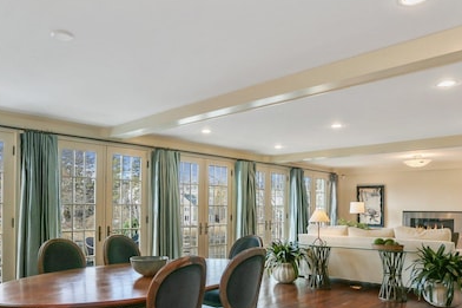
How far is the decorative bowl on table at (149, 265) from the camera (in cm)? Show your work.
Edge pixels: (129, 259), (168, 259)
Physical size: about 30.3 cm
Apparent size = 168 - 129 = 39 px
Focal length: about 380 px
Distance = focal length * physical size / apparent size = 380 * 30.3 / 39 = 295.2 cm
